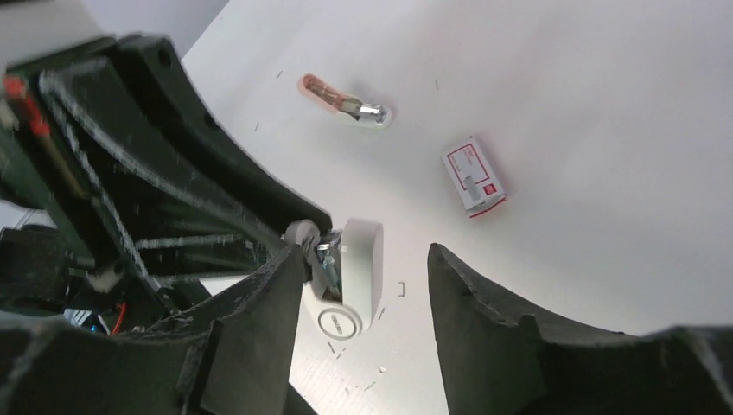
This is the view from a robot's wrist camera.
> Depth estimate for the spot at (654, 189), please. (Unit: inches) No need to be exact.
12 inches
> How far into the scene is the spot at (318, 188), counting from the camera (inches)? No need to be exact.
17 inches
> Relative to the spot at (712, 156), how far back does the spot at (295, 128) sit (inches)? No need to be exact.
7 inches
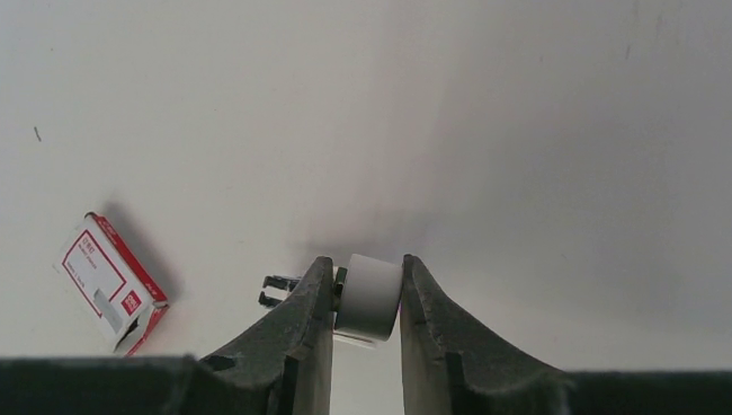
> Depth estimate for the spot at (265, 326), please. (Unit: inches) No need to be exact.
4 inches
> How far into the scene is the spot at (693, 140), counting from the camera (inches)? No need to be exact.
7 inches
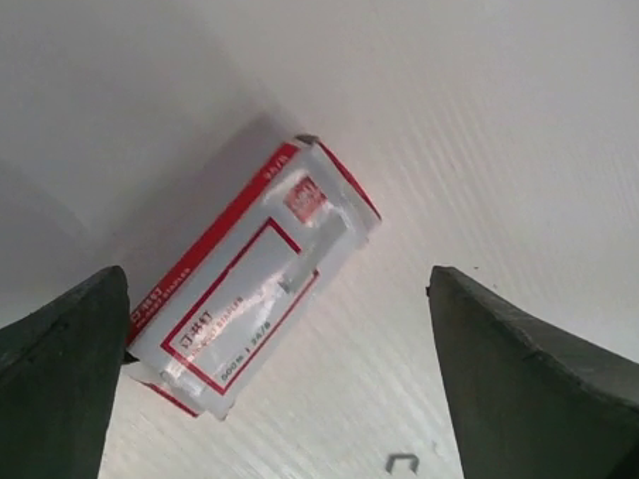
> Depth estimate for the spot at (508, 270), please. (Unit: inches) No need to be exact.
9 inches
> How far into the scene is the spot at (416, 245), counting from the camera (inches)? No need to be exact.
8 inches
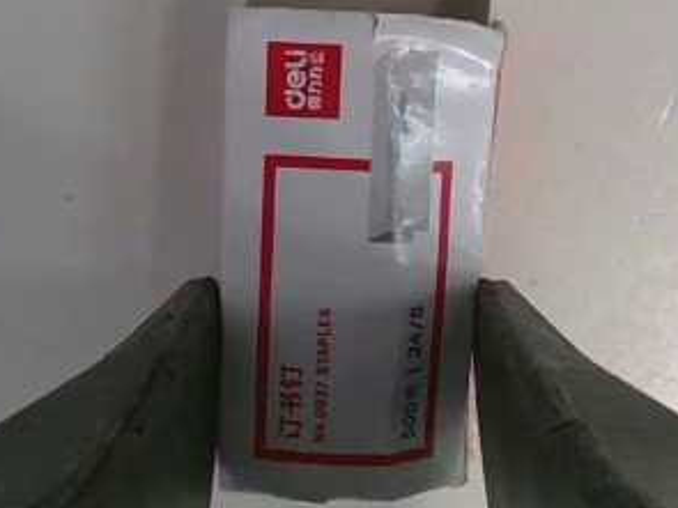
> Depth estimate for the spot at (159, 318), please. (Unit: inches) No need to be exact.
5 inches
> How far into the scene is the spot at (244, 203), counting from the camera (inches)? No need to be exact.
5 inches
